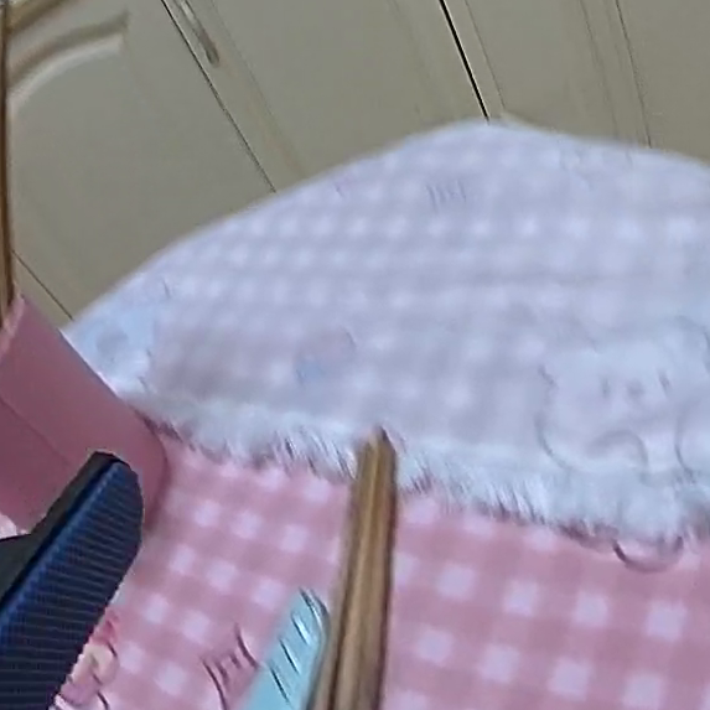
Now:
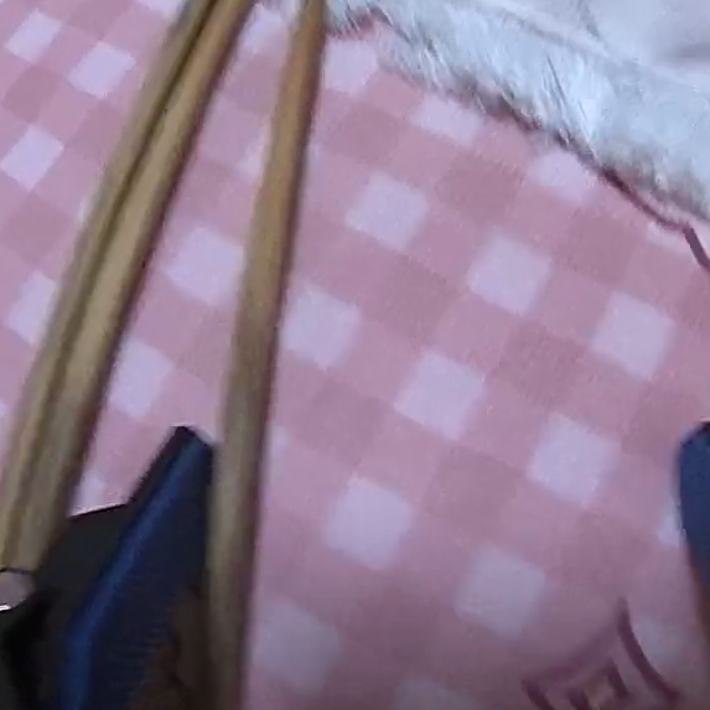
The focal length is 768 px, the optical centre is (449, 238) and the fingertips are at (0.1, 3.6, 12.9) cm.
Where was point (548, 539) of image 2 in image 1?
out of view
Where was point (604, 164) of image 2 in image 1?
[560, 526]
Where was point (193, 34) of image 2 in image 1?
[360, 515]
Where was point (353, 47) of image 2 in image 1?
[423, 499]
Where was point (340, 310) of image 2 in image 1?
[442, 634]
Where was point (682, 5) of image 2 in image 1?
[591, 417]
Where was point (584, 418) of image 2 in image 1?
[573, 655]
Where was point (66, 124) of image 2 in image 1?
[283, 571]
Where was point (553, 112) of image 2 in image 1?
[527, 508]
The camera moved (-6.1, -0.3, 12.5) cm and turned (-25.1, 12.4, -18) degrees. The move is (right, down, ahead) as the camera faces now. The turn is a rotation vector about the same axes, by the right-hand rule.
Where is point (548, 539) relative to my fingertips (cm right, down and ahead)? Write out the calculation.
Match in image 1: out of view, so can't triangulate
Depth by eye ≈ 11.5 cm
Right of the camera ≈ 1.6 cm
Down from the camera ≈ 4.8 cm
From the fingertips = (right, down, depth) - fingertips = (1.6, 4.8, 11.5) - (0.1, 3.6, 12.9) = (1.5, 1.2, -1.4) cm
Would closing now pinch that exact spot? yes
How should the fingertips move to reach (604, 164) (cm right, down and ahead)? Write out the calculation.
Match in image 1: (560, 526)
Lens distortion: large, but it has little effect on this depth
Corrected for the turn = (560, 526) rotated by (25.1, -12.4, 18) degrees = (354, 174)
Disparity in x = 354 - 604 = -250 px
Pixels from centre = 354 - 449 = -95 px
Depth = (focal length * move right - pixels from centre * move ahead) / disparity = (768 * (-6.1) - (-95) * 12.5) / (-250) = (-4684.8 - (-1187.5)) / (-250) = -3497.3 / (-250) = 14.0 cm
Right of the camera = (x - centre x) * depth / focal length = (604 - 449) * 14.0 / 768 = 2.8 cm
Down from the camera = (y - centre y) * depth / focal length = (164 - 238) * 14.0 / 768 = -1.3 cm
From the fingertips = (right, down, depth) - fingertips = (2.8, -1.3, 14.0) - (0.1, 3.6, 12.9) = (2.7, -4.9, 1.1) cm
Would closing now pinch that exact spot? no
